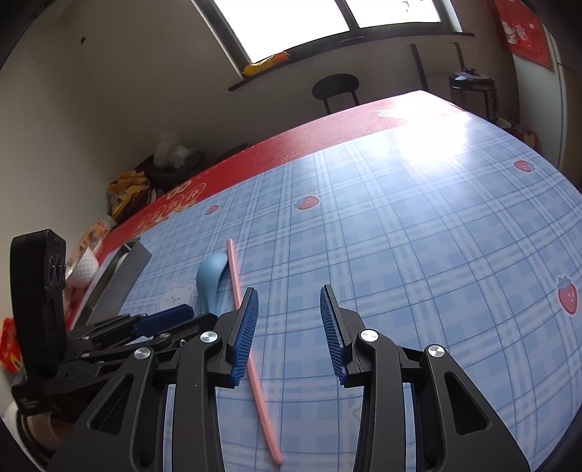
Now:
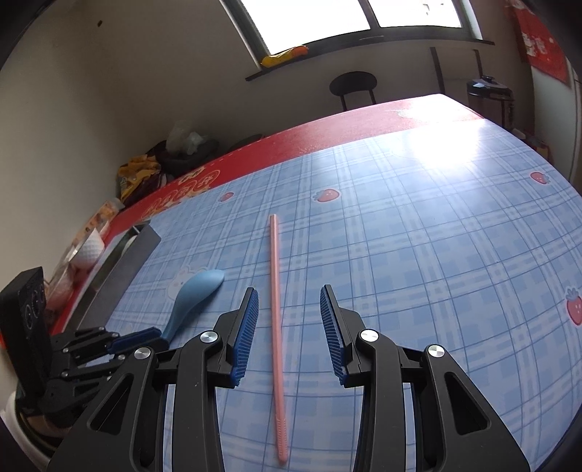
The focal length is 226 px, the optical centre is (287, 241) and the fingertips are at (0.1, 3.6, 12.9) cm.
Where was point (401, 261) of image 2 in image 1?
[379, 264]
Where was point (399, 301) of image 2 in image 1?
[379, 304]
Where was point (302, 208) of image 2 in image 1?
[284, 217]
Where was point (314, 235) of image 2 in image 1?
[294, 244]
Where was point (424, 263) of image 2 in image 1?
[404, 264]
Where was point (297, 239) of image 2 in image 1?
[278, 249]
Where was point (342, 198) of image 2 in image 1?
[322, 204]
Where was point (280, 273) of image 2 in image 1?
[263, 283]
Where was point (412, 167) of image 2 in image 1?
[391, 167]
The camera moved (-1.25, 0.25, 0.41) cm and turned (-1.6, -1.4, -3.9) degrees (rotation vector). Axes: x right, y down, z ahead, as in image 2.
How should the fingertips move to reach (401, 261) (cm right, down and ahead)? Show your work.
In image 1: (379, 264)
Lens distortion: too large to triangulate
Estimated depth ~ 14.7 cm
Right of the camera ~ 8.2 cm
Down from the camera ~ 1.5 cm
Offset = (right, down, depth) - fingertips = (8.2, 1.5, 14.7) - (0.1, 3.6, 12.9) = (8.1, -2.1, 1.8) cm
If I closed now, would that point be between the fingertips? no
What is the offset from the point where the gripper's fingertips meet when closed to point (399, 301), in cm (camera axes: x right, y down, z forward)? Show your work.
In image 1: (379, 304)
Lens distortion: too large to triangulate
Estimated depth ~ 12.8 cm
Right of the camera ~ 7.2 cm
Down from the camera ~ 3.9 cm
Offset = (right, down, depth) - fingertips = (7.2, 3.9, 12.8) - (0.1, 3.6, 12.9) = (7.1, 0.3, -0.1) cm
If I closed now, would that point be between the fingertips? no
